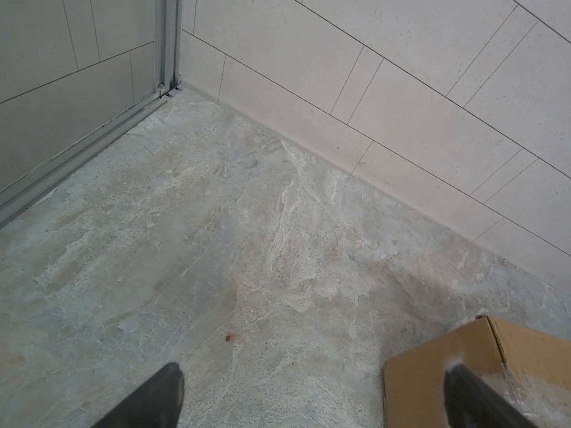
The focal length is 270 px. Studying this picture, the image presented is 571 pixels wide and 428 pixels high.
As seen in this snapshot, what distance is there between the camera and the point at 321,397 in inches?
11.16

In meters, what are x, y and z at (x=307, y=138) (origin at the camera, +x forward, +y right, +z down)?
(0.564, 0.049, -0.145)

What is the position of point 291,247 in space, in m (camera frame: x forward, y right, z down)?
(0.388, 0.010, 0.046)

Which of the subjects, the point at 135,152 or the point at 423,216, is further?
the point at 423,216

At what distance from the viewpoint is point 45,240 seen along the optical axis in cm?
29.3

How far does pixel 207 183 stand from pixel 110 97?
21.1 cm

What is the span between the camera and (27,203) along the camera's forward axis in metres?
0.316

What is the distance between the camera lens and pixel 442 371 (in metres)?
0.230

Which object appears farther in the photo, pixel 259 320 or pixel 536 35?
pixel 536 35

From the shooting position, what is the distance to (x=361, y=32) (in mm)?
421

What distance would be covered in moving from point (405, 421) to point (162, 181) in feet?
1.286

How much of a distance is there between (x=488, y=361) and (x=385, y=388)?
139mm

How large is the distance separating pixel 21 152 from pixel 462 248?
730 mm

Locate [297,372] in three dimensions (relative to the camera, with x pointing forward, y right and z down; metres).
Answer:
(0.291, 0.014, 0.163)

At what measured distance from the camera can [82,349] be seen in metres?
0.250

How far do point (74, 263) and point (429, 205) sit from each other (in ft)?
1.996

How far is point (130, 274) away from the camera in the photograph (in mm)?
300

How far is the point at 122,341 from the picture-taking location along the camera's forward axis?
0.262 m

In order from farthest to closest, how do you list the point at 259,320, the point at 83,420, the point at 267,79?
the point at 267,79 > the point at 259,320 > the point at 83,420

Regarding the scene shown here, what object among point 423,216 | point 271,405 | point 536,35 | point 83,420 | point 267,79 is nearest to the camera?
point 83,420

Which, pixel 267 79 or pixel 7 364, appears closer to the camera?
pixel 7 364

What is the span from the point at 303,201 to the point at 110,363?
1.010 ft

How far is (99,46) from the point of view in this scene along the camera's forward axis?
1.318 ft
